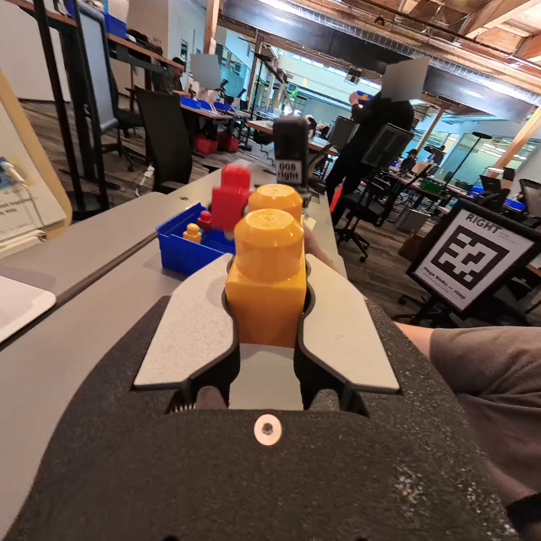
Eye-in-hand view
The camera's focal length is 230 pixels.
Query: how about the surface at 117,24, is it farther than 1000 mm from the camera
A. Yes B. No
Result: A.
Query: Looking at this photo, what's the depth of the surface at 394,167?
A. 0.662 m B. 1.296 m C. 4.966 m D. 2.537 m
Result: C.
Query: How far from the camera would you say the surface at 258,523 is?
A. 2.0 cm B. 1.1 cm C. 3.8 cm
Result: C.
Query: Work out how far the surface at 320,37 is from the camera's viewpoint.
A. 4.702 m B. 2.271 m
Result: A.
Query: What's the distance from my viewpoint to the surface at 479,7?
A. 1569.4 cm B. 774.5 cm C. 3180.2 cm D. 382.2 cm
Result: D.
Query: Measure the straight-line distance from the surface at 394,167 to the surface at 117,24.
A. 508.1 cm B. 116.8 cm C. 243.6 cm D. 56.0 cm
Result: A.
